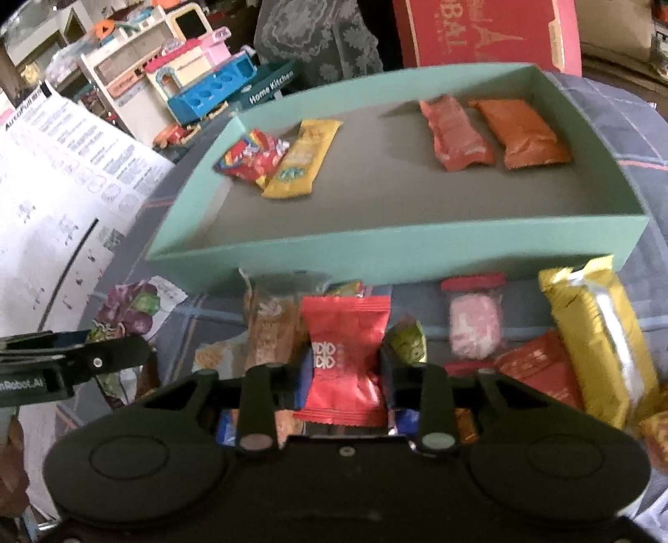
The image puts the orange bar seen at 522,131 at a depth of 0.23 meters.
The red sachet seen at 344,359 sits 0.13 meters from the camera.
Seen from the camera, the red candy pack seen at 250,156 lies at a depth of 0.32 meters.
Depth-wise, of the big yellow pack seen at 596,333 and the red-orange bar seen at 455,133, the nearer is the big yellow pack.
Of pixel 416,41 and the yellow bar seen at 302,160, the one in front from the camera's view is the yellow bar seen at 302,160.
